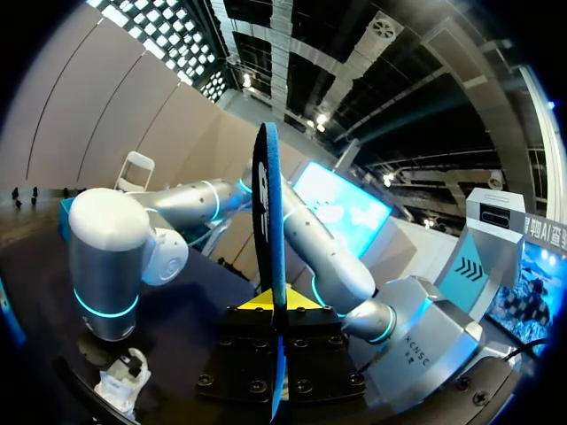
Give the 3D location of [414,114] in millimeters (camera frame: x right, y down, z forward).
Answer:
(2879, -2231, 2872)

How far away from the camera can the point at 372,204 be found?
165.9 cm

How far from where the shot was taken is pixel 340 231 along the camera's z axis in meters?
1.801

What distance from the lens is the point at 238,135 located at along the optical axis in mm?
2369

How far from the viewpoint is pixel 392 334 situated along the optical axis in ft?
1.230

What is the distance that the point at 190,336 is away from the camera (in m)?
0.505

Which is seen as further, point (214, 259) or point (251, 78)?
point (251, 78)

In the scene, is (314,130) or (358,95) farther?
(314,130)

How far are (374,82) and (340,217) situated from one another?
3667 mm

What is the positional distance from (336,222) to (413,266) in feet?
5.680

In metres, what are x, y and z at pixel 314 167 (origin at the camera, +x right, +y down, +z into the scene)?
(0.364, -0.545, 2.011)

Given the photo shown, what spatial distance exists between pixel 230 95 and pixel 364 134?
5.735 meters

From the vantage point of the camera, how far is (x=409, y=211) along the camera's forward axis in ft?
22.349

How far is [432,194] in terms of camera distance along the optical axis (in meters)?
5.218

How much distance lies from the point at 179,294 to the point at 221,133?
2341 mm

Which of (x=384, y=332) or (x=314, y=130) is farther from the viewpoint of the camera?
(x=314, y=130)

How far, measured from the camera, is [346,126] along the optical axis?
568.5 cm
